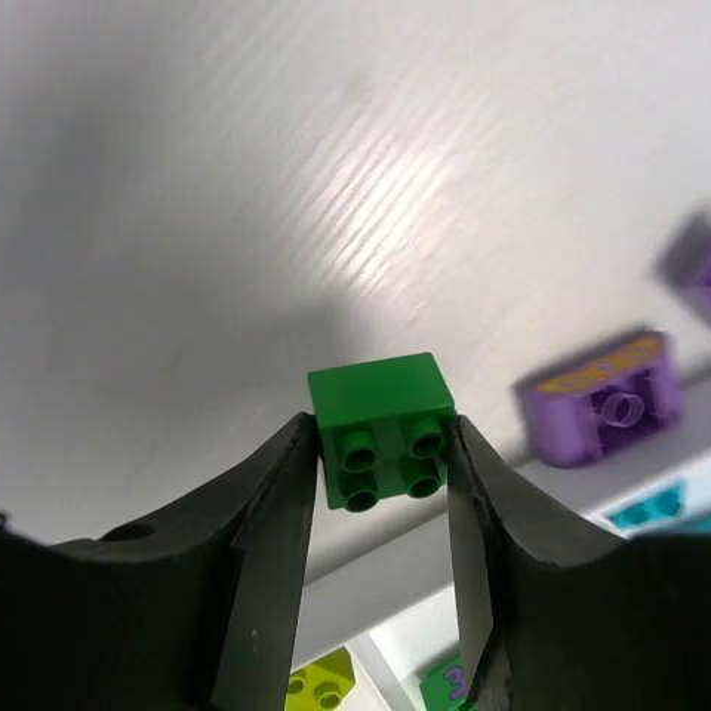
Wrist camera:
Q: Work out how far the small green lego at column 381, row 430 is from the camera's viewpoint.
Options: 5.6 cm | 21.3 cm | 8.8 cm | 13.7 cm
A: 13.7 cm
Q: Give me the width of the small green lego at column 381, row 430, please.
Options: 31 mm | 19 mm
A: 31 mm
